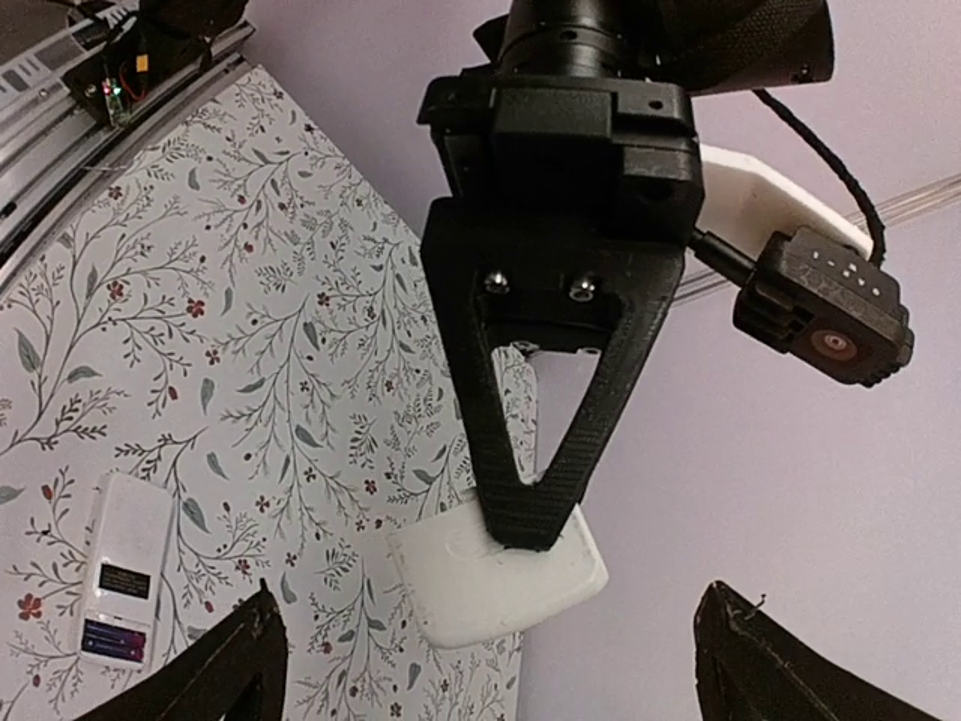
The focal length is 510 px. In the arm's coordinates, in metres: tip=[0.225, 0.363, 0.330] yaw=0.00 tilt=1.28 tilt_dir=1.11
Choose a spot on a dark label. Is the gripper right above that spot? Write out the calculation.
Dark label: at (125, 582)
Where the gripper would land: (91, 598)
Error right in the image ≈ 0.021 m
Error up in the image ≈ 0.018 m
Image right, in the arm's axes = (cos(yaw), sin(yaw)) = (cos(0.00), sin(0.00)) = (1.000, 0.000)
Image up, in the arm's axes = (-sin(yaw), cos(yaw)) = (0.000, 1.000)
Move = error right × image right + error up × image up = 0.021 × (1.000, 0.000) + 0.018 × (0.000, 1.000) = (0.021, 0.018) m
Goal = tip + move = (0.225, 0.363) + (0.021, 0.018) = (0.246, 0.381) m
Distance to move = √(0.021² + 0.018²) = 0.028 m
Lined up (within 0.02 m)? 0.028 ≥ 0.02, so no
